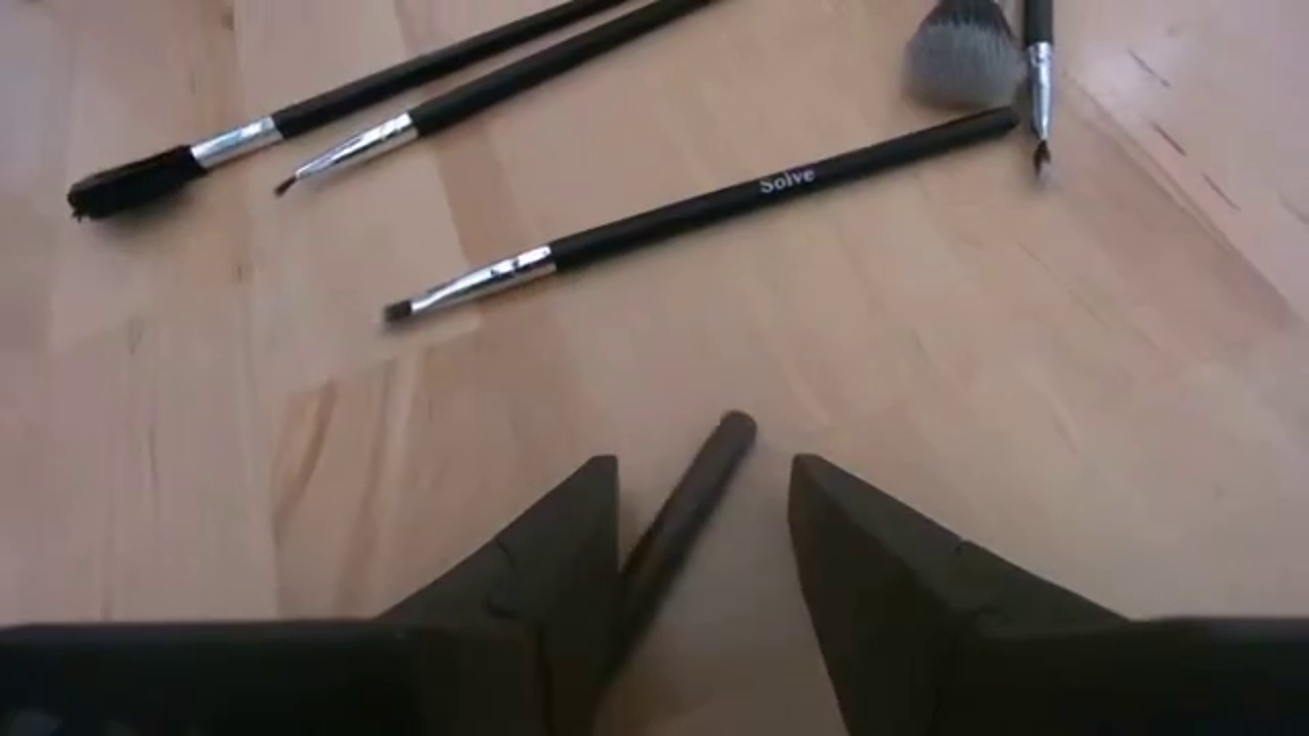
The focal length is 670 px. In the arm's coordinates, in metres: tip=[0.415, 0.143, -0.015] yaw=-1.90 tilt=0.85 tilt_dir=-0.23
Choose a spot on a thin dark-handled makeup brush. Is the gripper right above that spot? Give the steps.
Thin dark-handled makeup brush: at (616, 238)
Spot straight below the gripper: (714, 484)
Gap right in the picture ≈ -0.016 m
Gap up in the picture ≈ 0.047 m
Picture right, in the arm's axes = (cos(yaw), sin(yaw)) = (cos(-1.90), sin(-1.90)) = (-0.323, -0.946)
Picture up, in the arm's axes = (-sin(yaw), cos(yaw)) = (0.946, -0.323)
Move = gap right × picture right + gap up × picture up = -0.016 × (-0.323, -0.946) + 0.047 × (0.946, -0.323) = (0.050, 0.000) m
Target = tip + move = (0.415, 0.143) + (0.050, 0.000) = (0.465, 0.143) m
Distance to move = √(0.050² + 0.000²) = 0.050 m
Lined up (within 0.02 m)? 0.050 ≥ 0.02, so no
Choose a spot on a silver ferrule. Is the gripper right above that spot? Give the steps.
Silver ferrule: at (256, 133)
Spot straight below the gripper: (714, 484)
Gap right in the picture ≈ -0.099 m
Gap up in the picture ≈ 0.082 m
Picture right, in the arm's axes = (cos(yaw), sin(yaw)) = (cos(-1.90), sin(-1.90)) = (-0.323, -0.946)
Picture up, in the arm's axes = (-sin(yaw), cos(yaw)) = (0.946, -0.323)
Move = gap right × picture right + gap up × picture up = -0.099 × (-0.323, -0.946) + 0.082 × (0.946, -0.323) = (0.110, 0.067) m
Target = tip + move = (0.415, 0.143) + (0.110, 0.067) = (0.525, 0.210) m
Distance to move = √(0.110² + 0.067²) = 0.129 m
Lined up (within 0.02 m)? 0.129 ≥ 0.02, so no
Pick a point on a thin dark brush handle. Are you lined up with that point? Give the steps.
Thin dark brush handle: at (512, 80)
Spot straight below the gripper: (714, 484)
Gap right in the picture ≈ -0.041 m
Gap up in the picture ≈ 0.093 m
Picture right, in the arm's axes = (cos(yaw), sin(yaw)) = (cos(-1.90), sin(-1.90)) = (-0.323, -0.946)
Picture up, in the arm's axes = (-sin(yaw), cos(yaw)) = (0.946, -0.323)
Move = gap right × picture right + gap up × picture up = -0.041 × (-0.323, -0.946) + 0.093 × (0.946, -0.323) = (0.101, 0.009) m
Target = tip + move = (0.415, 0.143) + (0.101, 0.009) = (0.516, 0.152) m
Distance to move = √(0.101² + 0.009²) = 0.101 m
Lined up (within 0.02 m)? 0.101 ≥ 0.02, so no
